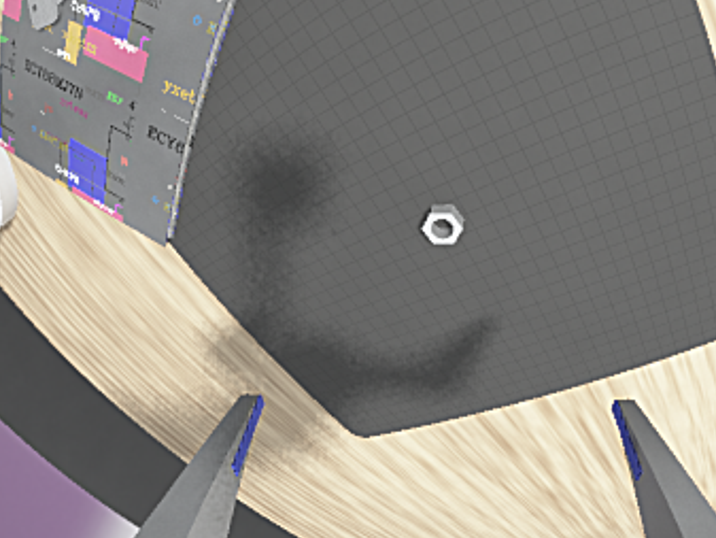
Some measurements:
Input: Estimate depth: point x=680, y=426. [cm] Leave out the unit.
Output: 27
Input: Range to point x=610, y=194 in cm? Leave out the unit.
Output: 19
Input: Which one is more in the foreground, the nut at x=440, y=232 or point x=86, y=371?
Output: nut at x=440, y=232
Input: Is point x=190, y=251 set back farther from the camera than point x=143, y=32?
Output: Yes
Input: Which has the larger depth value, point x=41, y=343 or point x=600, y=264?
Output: point x=41, y=343
